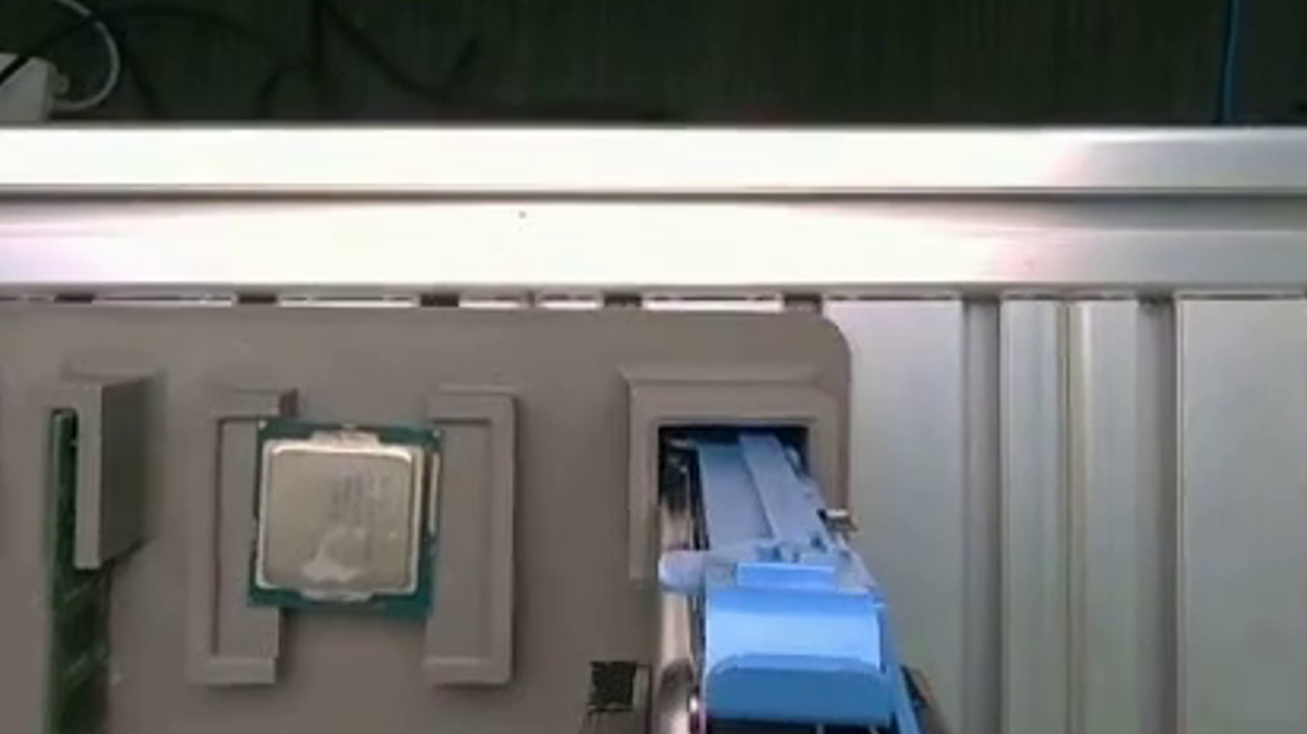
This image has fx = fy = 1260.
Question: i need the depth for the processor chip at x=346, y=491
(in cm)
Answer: 24.7 cm.

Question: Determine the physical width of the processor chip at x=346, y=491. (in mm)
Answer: 34 mm.

